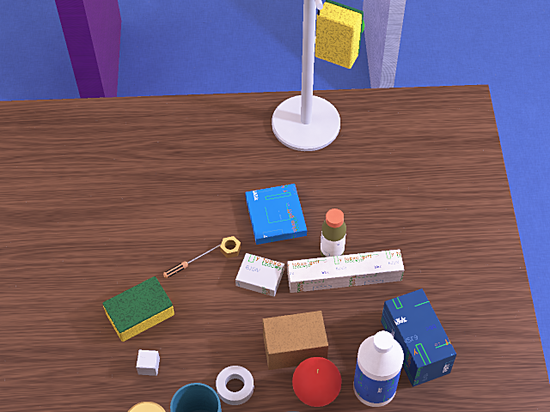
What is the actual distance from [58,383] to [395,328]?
561mm

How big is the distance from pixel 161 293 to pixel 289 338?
0.777 ft

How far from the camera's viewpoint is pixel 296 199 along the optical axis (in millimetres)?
1819

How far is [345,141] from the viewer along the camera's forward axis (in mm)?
1917

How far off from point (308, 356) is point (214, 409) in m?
0.175

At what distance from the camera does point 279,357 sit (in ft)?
5.317

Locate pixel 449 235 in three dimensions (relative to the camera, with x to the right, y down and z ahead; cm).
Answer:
(31.4, 5.3, 179.8)

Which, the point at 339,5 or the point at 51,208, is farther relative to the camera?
the point at 51,208

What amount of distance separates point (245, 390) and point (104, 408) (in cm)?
23.0

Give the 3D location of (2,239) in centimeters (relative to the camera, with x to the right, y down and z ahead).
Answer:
(-49.1, 6.1, 179.9)

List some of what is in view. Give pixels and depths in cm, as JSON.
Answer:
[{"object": "bottle", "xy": [377, 369], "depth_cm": 151.4}]

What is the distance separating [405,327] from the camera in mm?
1614

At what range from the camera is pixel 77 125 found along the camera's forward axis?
6.370 ft

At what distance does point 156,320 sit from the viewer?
5.552 ft

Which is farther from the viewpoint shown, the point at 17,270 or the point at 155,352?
the point at 17,270

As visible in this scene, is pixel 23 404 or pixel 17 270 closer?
pixel 23 404

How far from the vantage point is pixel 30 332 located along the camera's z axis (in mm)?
1697

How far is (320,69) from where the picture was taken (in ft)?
10.441
